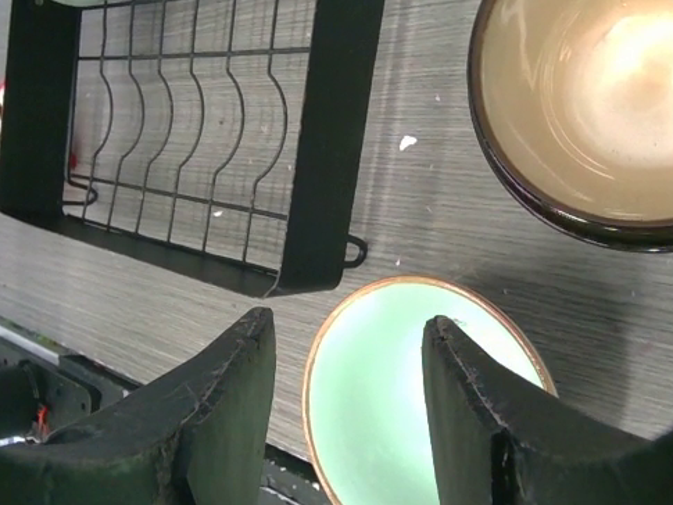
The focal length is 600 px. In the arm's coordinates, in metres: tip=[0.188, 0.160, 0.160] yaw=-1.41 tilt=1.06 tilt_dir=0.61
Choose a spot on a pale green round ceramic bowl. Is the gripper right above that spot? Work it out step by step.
Pale green round ceramic bowl: at (364, 411)
Where the gripper would land: (494, 307)
Gap right in the picture ~ -0.074 m
Gap up in the picture ~ -0.052 m
Picture right, in the arm's axes = (cos(yaw), sin(yaw)) = (cos(-1.41), sin(-1.41)) = (0.160, -0.987)
Picture up, in the arm's axes = (-sin(yaw), cos(yaw)) = (0.987, 0.160)
Move = gap right * picture right + gap up * picture up = -0.074 * (0.160, -0.987) + (-0.052) * (0.987, 0.160) = (-0.063, 0.065) m
Goal = tip + move = (0.188, 0.160) + (-0.063, 0.065) = (0.125, 0.225) m
Length of the move = sqrt((-0.063)**2 + 0.065**2) = 0.091 m
Lined up (within 0.02 m)? 0.091 >= 0.02, so no
